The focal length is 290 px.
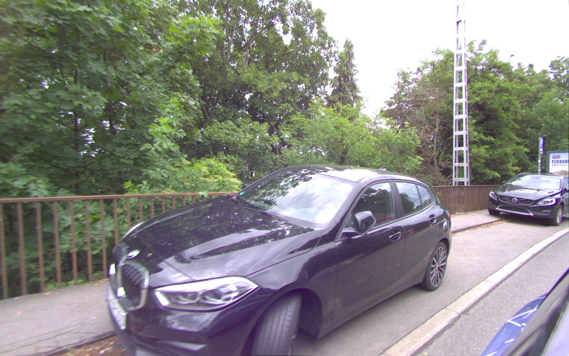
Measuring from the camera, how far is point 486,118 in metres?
19.1

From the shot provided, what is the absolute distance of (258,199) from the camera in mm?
3440

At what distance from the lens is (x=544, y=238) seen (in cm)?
676

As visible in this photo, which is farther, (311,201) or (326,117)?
(326,117)

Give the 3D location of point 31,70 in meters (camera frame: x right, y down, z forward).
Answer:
(-3.29, -1.32, 3.89)

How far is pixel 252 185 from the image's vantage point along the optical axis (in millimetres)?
3539

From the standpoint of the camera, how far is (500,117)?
16.2 meters

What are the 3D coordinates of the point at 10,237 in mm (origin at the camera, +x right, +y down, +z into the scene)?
(-3931, 881, 4286)

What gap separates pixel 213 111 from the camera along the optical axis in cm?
1361

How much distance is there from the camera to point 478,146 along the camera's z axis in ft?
49.4

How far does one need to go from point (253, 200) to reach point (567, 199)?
10727mm

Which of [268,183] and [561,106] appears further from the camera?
[561,106]

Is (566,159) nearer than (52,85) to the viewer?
No

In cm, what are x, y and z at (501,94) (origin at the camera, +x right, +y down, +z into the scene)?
(1182, -413, 1575)

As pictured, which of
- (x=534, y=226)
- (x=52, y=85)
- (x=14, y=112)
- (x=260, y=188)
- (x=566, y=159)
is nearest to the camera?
(x=260, y=188)

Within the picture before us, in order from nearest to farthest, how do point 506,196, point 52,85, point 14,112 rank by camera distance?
point 14,112 → point 52,85 → point 506,196

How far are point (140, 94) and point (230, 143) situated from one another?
6.17 meters

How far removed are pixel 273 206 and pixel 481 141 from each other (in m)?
18.7

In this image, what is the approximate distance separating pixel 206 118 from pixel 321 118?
6.96m

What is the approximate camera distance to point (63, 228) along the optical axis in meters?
3.90

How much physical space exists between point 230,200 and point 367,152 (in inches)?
382

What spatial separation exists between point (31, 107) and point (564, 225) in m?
12.8

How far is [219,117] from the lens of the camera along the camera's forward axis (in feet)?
44.1
